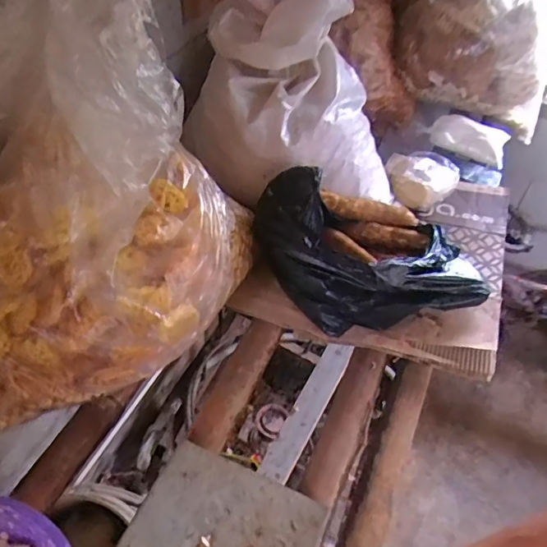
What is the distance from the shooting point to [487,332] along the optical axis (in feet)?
2.364

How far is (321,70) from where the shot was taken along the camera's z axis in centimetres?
82.2

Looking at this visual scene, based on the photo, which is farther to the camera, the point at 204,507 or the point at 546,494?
the point at 546,494

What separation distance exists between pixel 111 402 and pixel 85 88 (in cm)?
42.2

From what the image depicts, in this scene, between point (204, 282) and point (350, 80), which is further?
point (350, 80)

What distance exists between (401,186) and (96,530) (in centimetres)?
90.4

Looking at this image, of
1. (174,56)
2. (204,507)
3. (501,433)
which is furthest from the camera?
(501,433)

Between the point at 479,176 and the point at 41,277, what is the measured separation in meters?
0.883

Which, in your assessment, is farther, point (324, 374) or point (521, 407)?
point (521, 407)

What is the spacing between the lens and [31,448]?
1.056 m

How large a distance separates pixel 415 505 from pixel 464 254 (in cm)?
95.6

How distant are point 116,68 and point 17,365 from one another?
388mm

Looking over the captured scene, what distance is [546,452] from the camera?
1.555 m

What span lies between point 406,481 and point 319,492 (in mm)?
1053

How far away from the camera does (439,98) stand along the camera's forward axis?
3.888 feet

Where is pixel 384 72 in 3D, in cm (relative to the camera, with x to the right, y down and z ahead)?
(26.2, -47.3, 114.3)

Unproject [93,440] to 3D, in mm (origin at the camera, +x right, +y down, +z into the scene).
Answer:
(-237, 220, 637)

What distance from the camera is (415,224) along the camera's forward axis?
2.875 ft

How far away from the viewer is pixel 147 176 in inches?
19.80

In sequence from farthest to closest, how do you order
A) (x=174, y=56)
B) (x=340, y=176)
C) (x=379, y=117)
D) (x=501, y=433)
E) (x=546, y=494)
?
(x=501, y=433) > (x=546, y=494) > (x=379, y=117) > (x=174, y=56) > (x=340, y=176)

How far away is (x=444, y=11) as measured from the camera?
1.056 meters

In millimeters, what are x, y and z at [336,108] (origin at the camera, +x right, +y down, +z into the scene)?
(107, -280, 826)

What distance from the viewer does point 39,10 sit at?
0.430 meters
